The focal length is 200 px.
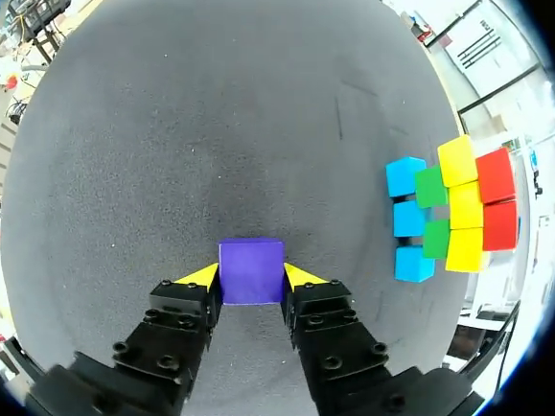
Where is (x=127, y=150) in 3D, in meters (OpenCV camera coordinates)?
(-0.098, -0.037, 0.103)

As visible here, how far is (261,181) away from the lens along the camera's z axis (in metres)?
0.126

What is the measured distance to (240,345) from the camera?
0.366ft

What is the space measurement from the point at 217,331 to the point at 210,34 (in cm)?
24.0

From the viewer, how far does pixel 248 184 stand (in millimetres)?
124

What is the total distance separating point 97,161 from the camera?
0.311ft

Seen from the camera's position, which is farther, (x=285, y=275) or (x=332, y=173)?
(x=332, y=173)

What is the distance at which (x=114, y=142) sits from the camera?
100 mm

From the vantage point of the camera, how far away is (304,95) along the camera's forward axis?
5.61 inches

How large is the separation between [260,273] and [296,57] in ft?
0.579

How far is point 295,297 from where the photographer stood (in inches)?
2.76

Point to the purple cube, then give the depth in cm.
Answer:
(250, 269), 8.6 cm

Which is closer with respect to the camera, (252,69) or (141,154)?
(141,154)

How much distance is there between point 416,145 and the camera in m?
0.179

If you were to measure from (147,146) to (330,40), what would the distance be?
21.6cm

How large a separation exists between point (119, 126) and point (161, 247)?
9.1 centimetres

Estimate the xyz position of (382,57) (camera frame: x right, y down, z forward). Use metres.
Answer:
(0.149, -0.196, 0.189)
